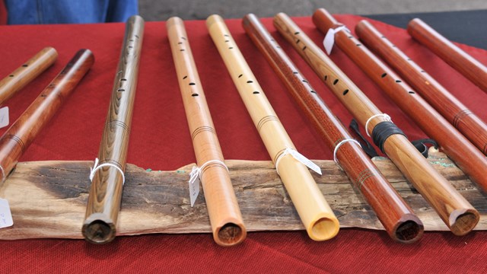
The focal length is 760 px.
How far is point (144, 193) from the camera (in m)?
1.04
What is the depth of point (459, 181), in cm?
107.8
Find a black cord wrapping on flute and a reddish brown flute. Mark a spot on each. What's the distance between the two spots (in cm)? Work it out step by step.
Black cord wrapping on flute: pixel (384, 133), depth ≈ 109.9 cm
Reddish brown flute: pixel (334, 135), depth ≈ 109.5 cm
Gap across the image ≈ 7.3 cm
Depth gap = 109.9 − 109.5 = 0.4 cm
Distance = √(gap across the image² + depth gap²) = √(7.3² + 0.4²) = 7.3 cm
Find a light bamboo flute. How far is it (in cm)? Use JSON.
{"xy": [205, 143], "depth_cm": 107.0}
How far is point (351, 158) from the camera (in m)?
1.04
